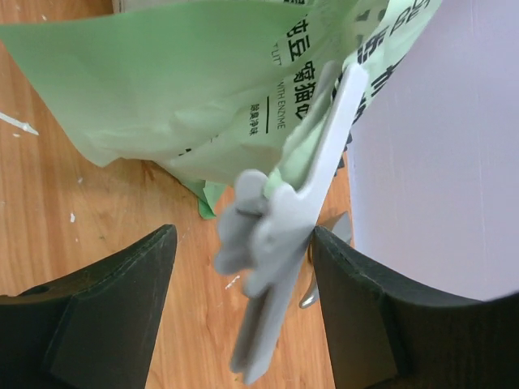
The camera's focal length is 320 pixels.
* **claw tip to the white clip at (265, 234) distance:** 0.033 m
